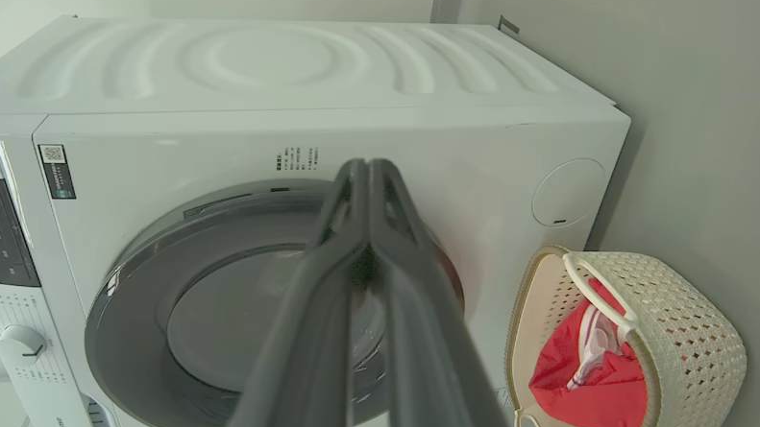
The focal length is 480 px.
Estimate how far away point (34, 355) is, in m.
0.592
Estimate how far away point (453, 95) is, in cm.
58.8
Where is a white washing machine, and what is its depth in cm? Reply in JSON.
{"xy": [132, 156], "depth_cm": 50.3}
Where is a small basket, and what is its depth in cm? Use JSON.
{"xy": [678, 331], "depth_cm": 46.0}
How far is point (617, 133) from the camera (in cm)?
58.9
